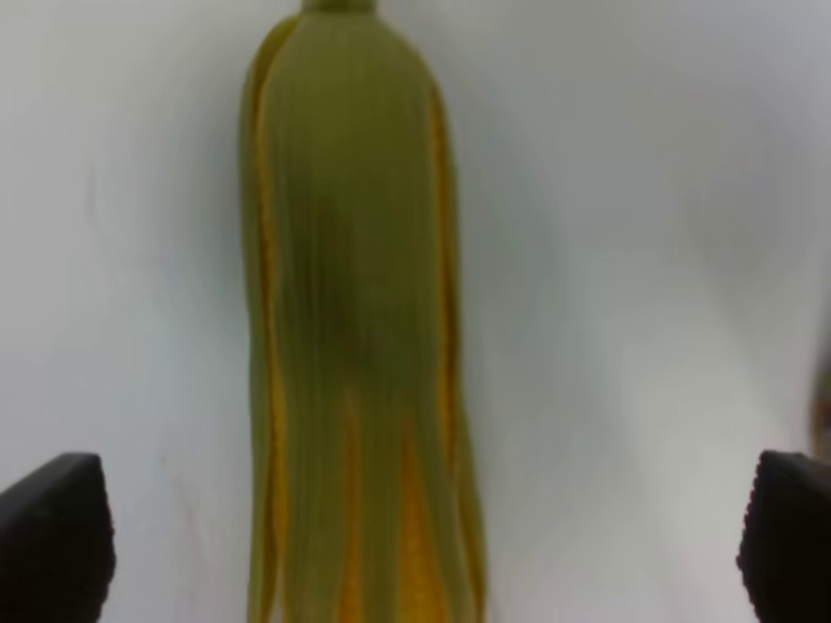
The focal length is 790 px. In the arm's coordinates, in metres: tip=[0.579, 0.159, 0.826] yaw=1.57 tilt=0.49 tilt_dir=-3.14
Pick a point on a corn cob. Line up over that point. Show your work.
Corn cob: pixel (361, 149)
Going straight down, the gripper lands at: (417, 463)
Offset right in the picture ≈ -0.013 m
Offset up in the picture ≈ 0.067 m
Picture right, in the arm's axes = (cos(yaw), sin(yaw)) = (cos(1.57), sin(1.57)) = (0.001, 1.000)
Picture up, in the arm's axes = (-sin(yaw), cos(yaw)) = (-1.000, 0.001)
Move = offset right · picture right + offset up · picture up = -0.013 · (0.001, 1.000) + 0.067 · (-1.000, 0.001) = (-0.067, -0.013) m
Goal = tip + move = (0.579, 0.159) + (-0.067, -0.013) = (0.512, 0.146) m
Length of the move = √((-0.067)² + (-0.013)²) = 0.068 m
Lined up before the move (within 0.02 m)? 0.068 ≥ 0.02, so no
